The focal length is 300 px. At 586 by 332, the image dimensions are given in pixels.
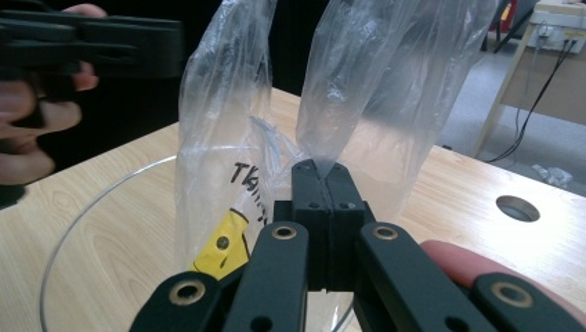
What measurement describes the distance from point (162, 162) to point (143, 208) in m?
0.101

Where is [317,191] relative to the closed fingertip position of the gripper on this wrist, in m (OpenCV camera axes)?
(-0.001, 0.001, -0.020)

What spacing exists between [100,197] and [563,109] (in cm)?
165.5

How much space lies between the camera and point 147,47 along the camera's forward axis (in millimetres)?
147

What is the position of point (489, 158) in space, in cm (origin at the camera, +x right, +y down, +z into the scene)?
(104.7, -3.9, 158.1)

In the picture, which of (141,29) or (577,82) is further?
(577,82)

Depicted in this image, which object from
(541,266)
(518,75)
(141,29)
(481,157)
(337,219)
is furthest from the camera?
(481,157)

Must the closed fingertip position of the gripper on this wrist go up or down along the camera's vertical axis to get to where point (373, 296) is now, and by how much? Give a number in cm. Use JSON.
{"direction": "down", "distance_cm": 2.3}

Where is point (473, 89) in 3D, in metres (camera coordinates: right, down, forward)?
(1.441, -0.609, 2.376)

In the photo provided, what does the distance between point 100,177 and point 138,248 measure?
0.171 m

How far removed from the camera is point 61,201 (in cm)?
41.1

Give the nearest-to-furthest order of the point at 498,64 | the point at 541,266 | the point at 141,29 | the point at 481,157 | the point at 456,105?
the point at 141,29 < the point at 541,266 < the point at 481,157 < the point at 456,105 < the point at 498,64

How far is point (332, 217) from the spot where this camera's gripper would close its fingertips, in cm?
3.2

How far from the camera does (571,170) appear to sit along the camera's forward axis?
155.8cm

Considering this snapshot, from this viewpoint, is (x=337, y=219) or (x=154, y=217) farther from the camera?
(x=154, y=217)

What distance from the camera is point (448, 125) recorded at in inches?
75.46

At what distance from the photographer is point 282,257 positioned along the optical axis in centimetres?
6.3

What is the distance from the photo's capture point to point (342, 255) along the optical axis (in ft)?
0.264

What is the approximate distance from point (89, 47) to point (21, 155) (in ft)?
0.322

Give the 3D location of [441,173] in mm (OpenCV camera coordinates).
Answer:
(229, 12, 459)

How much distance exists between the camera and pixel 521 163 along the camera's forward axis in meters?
1.600

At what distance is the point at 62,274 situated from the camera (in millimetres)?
319

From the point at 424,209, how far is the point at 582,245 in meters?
0.174

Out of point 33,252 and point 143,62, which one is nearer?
point 143,62

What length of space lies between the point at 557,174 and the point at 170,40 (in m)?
1.930

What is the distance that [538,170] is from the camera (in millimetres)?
1544

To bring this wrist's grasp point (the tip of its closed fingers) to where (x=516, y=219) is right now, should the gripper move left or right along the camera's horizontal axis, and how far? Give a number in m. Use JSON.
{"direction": "right", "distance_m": 0.280}
